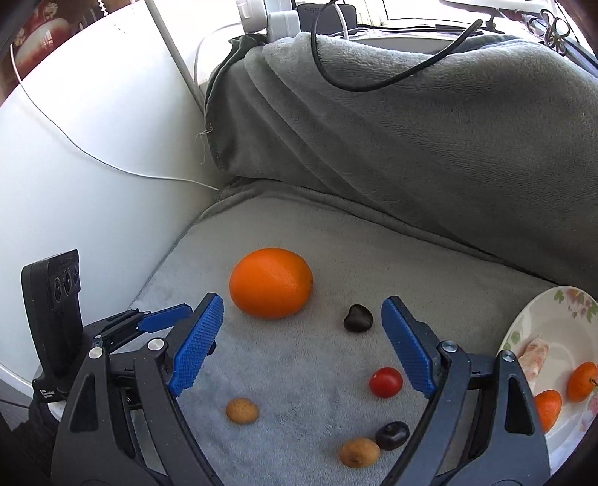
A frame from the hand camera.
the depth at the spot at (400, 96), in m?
about 0.108 m

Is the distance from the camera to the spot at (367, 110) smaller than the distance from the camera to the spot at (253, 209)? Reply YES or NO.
YES

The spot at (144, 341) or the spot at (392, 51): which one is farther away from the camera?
the spot at (144, 341)

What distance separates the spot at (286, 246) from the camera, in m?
about 0.266 m

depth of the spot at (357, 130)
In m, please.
about 0.163 m

